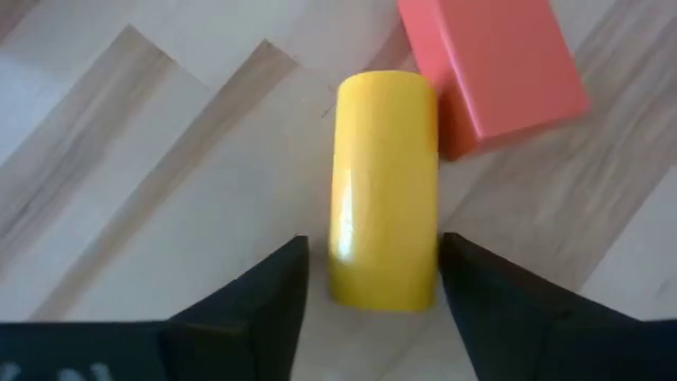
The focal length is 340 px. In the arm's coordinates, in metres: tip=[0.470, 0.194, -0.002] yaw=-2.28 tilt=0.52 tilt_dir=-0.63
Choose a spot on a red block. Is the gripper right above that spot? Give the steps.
Red block: at (494, 61)
Spot straight below the gripper: (377, 251)
Gap right in the picture ≈ 0.028 m
Gap up in the picture ≈ 0.046 m
Picture right, in the arm's axes = (cos(yaw), sin(yaw)) = (cos(-2.28), sin(-2.28)) = (-0.651, -0.759)
Picture up, in the arm's axes = (-sin(yaw), cos(yaw)) = (0.759, -0.651)
Move = gap right × picture right + gap up × picture up = 0.028 × (-0.651, -0.759) + 0.046 × (0.759, -0.651) = (0.017, -0.051) m
New position = tip + move = (0.470, 0.194) + (0.017, -0.051) = (0.487, 0.143) m
Length of the move = √(0.017² + (-0.051)²) = 0.054 m
Lined up (within 0.02 m)? 0.054 ≥ 0.02, so no
